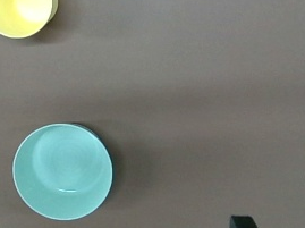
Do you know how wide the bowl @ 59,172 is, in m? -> Maybe 0.12 m.
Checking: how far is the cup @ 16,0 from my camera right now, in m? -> It's about 0.53 m away.
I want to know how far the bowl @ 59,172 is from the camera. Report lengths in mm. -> 575 mm or so.
